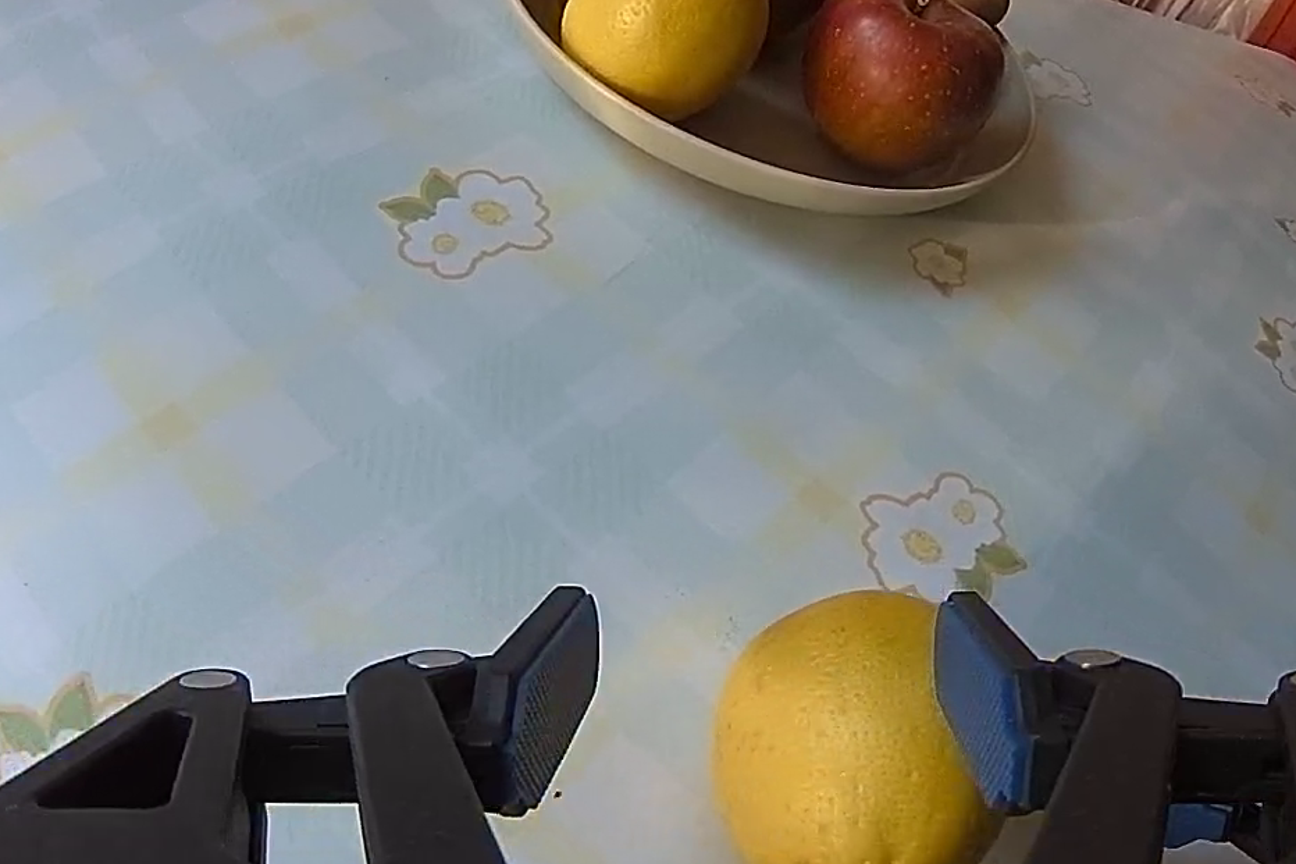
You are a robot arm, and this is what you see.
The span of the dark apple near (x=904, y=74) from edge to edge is 6 cm.
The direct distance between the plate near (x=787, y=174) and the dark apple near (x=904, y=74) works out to 5 cm.
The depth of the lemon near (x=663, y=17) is 27 cm.
